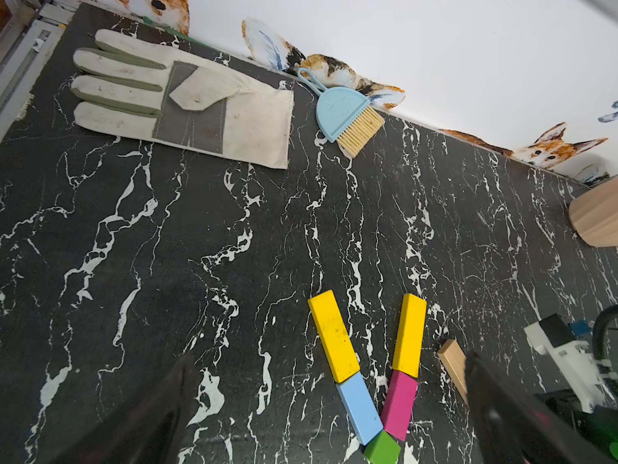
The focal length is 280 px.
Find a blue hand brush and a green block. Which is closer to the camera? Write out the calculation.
Blue hand brush: at (347, 120), depth ~ 44.5 cm
Green block: at (383, 449), depth ~ 29.0 cm
Compare the depths: 29.0 < 44.5
Closer to the camera: green block
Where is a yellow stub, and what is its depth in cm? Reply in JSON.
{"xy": [331, 327], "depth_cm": 31.5}
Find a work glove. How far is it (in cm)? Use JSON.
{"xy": [222, 115], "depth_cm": 36.6}
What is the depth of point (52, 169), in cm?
27.8
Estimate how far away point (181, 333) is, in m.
0.27
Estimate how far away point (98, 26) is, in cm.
34.8
